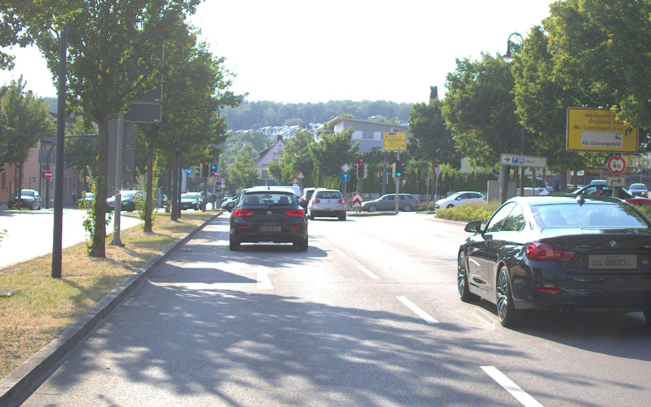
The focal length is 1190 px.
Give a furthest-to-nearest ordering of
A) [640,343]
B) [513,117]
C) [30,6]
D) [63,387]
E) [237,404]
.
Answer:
1. [513,117]
2. [640,343]
3. [30,6]
4. [63,387]
5. [237,404]

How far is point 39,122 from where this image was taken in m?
78.1

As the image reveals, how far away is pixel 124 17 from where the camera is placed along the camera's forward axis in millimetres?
20520

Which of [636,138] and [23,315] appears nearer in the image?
[23,315]

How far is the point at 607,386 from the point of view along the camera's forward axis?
9147mm

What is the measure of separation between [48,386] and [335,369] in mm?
2369

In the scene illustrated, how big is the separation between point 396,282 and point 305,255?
680 cm

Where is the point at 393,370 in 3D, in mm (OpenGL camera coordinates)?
(554, -1356, -9735)

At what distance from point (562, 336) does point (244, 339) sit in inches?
126

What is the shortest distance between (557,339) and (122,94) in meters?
11.4

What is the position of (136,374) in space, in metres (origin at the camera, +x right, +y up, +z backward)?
(-1.49, -1.34, -9.41)

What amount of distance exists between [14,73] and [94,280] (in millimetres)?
5300

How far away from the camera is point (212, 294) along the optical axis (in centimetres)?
1615

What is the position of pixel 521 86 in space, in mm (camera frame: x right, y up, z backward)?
(8236, 4856, -50141)

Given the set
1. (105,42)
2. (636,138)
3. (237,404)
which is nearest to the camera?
(237,404)

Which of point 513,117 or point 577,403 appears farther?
point 513,117

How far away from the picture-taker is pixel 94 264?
63.8 ft

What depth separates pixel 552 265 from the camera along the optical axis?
11423mm

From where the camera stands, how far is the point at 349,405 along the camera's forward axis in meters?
8.20

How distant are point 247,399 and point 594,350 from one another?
4.00m

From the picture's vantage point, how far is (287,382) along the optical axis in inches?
360

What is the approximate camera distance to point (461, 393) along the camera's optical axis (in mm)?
8768

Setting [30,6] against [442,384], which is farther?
[30,6]
